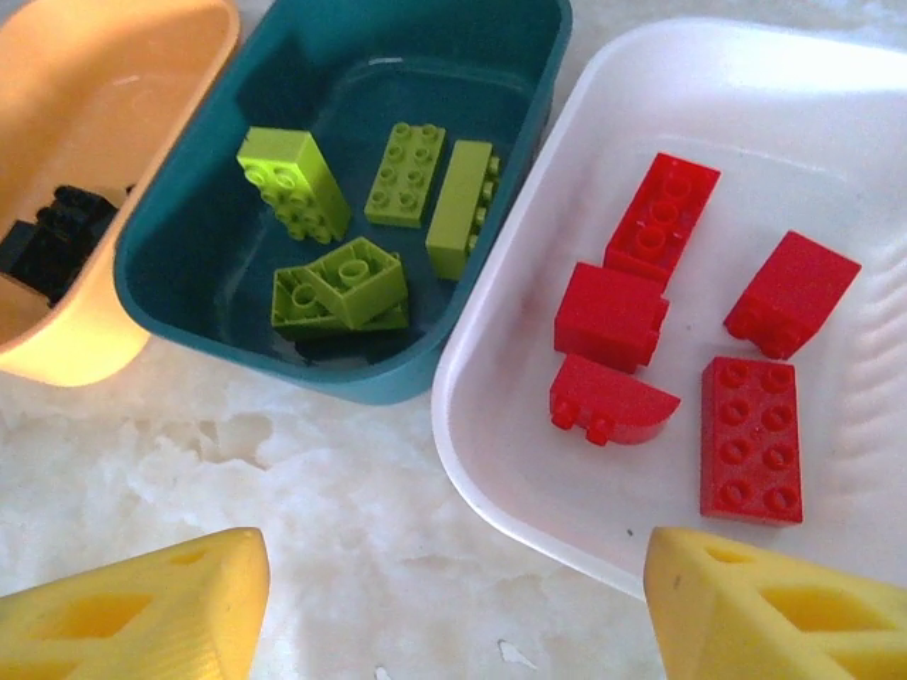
Toward the teal tray @ (337, 70), the lime green studded plastic brick @ (401, 187) must move in the image in this vertical direction: up.
The teal tray @ (337, 70), as compared with the white tray @ (798, 116), is found further to the left in the image.
To get to the spot where the white tray @ (798, 116) is, the lime green studded plastic brick @ (401, 187) should go, by the camera's axes, 19 centimeters to the right, 2 centimeters up and 4 centimeters back.
